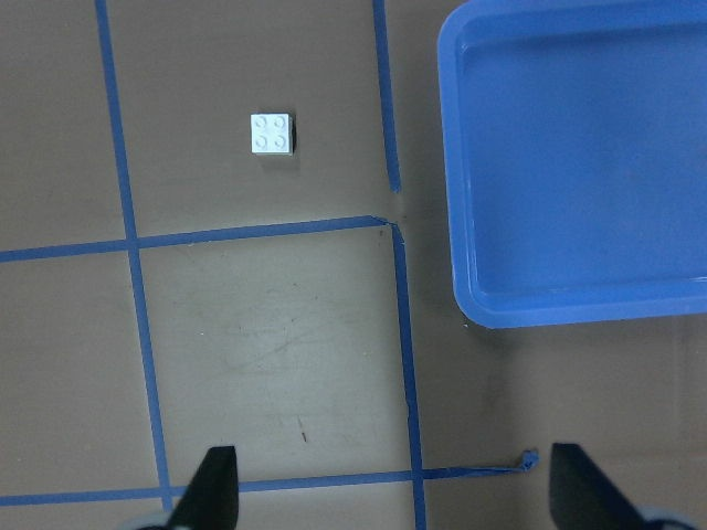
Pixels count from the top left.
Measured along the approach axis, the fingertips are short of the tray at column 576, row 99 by 11.7 inches.
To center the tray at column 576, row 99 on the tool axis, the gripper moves 6.8 inches to the right and 6.6 inches up.
